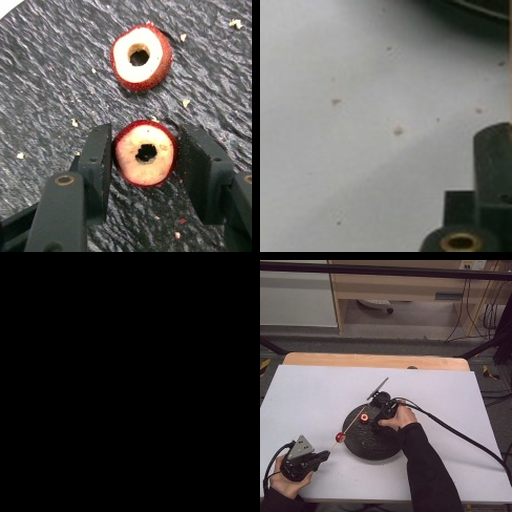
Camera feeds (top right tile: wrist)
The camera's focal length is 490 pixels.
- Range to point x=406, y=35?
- The camera is 18.1 cm from point x=406, y=35.
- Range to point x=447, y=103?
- The camera is 16.3 cm from point x=447, y=103.
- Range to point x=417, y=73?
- The camera is 17.1 cm from point x=417, y=73.
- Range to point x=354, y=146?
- The camera is 15.7 cm from point x=354, y=146.
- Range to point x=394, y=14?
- The camera is 18.7 cm from point x=394, y=14.
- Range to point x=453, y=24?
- The camera is 18.2 cm from point x=453, y=24.
